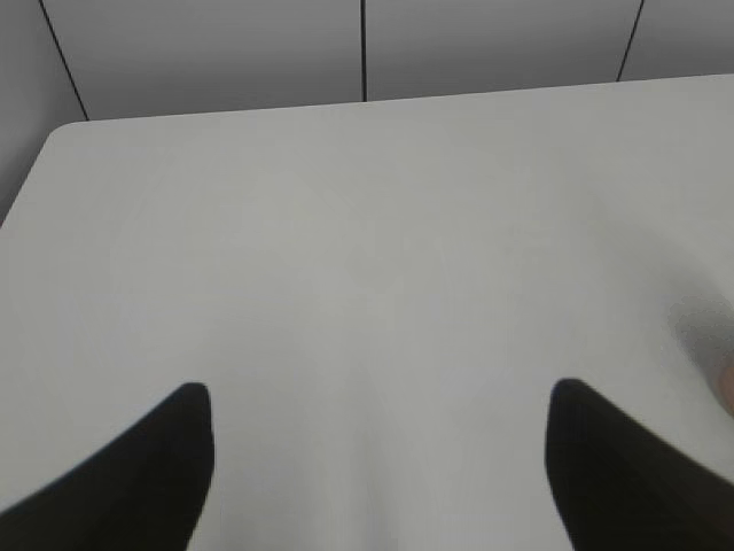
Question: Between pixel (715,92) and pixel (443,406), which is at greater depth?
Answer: pixel (715,92)

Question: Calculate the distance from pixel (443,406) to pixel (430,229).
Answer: 162 mm

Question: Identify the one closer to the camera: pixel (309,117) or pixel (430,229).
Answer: pixel (430,229)

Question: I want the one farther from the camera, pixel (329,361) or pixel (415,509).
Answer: pixel (329,361)

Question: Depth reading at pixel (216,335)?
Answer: 379 mm

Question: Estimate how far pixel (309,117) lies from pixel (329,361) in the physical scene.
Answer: 304 mm

